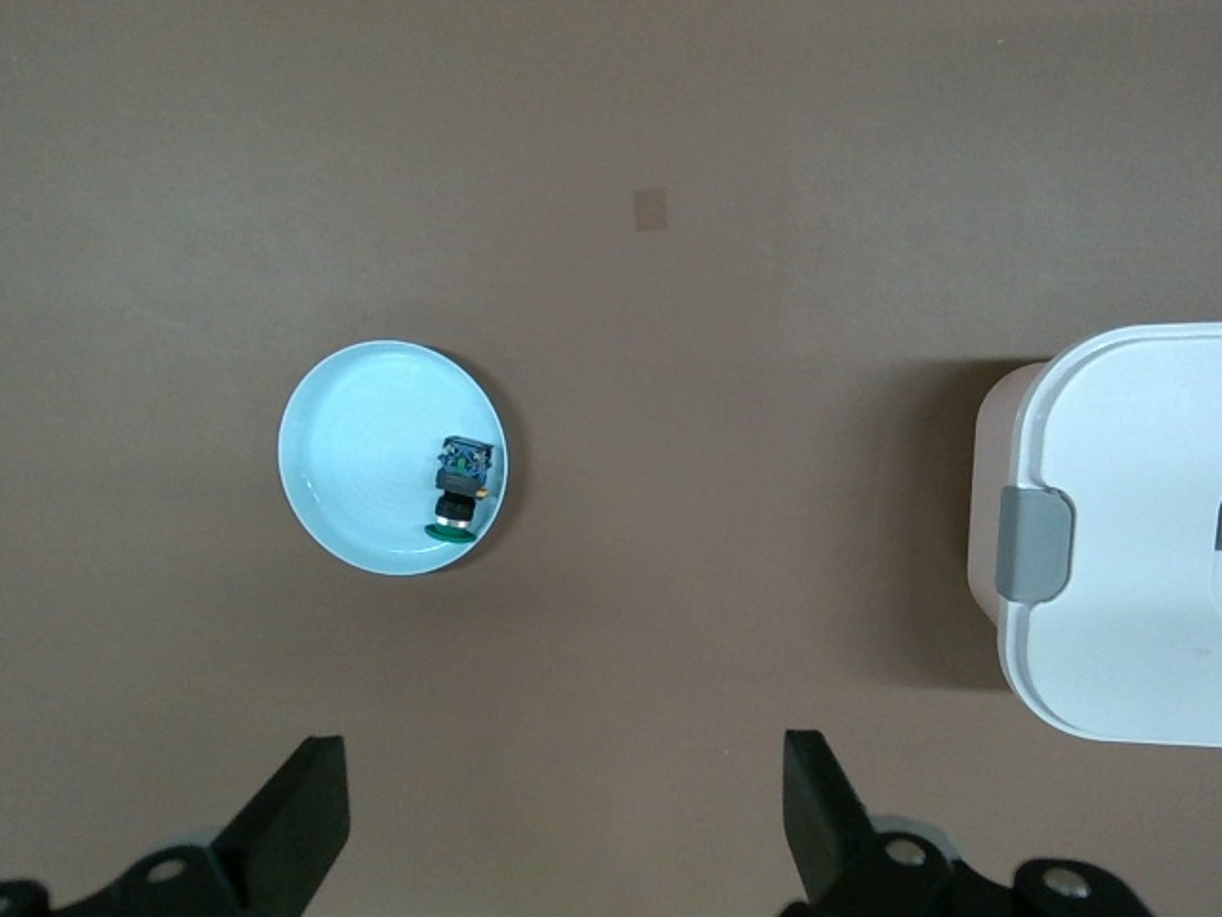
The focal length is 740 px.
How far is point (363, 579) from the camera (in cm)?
61.1
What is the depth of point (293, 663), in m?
0.628
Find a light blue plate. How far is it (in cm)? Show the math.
Location: (371, 415)
Edge pixels: (393, 342), (393, 574)
Apparent size = 574 − 342 = 232 px
Real size ≈ 18.3 cm
Distance = focal length × real size ÷ apparent size = 740 × 18.3 ÷ 232 = 58.4 cm
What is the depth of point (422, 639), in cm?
61.4
